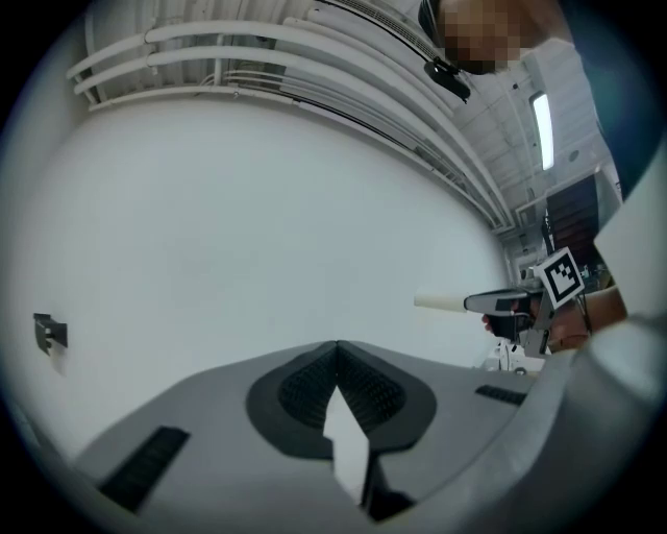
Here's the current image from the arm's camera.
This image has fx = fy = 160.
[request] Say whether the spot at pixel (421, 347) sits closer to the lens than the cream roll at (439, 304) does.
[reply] No.
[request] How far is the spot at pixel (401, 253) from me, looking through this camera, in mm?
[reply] 796
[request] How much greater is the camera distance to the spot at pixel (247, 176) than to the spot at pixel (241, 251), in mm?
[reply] 71
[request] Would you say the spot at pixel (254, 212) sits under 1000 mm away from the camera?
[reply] Yes.
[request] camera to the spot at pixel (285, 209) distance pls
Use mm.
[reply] 575
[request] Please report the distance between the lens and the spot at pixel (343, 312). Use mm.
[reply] 569
